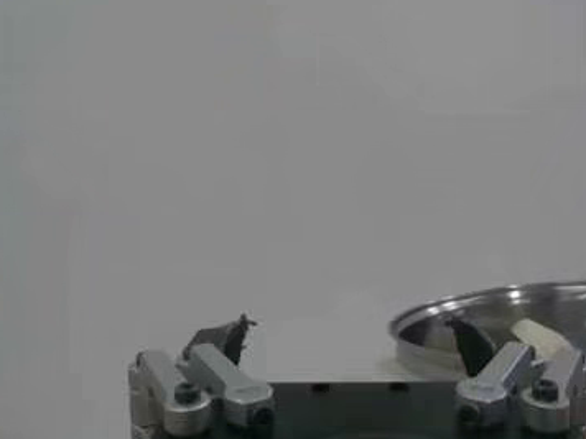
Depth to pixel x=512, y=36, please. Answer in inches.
28.9 inches or so.
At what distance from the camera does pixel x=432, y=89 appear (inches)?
I'd estimate 28.8 inches.
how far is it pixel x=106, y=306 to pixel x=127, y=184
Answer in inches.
~6.3 inches
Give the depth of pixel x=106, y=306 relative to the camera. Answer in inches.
Depth: 28.2 inches.
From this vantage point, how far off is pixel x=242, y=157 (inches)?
About 28.3 inches.
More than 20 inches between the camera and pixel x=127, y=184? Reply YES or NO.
YES
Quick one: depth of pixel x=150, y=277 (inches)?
I'd estimate 28.2 inches.
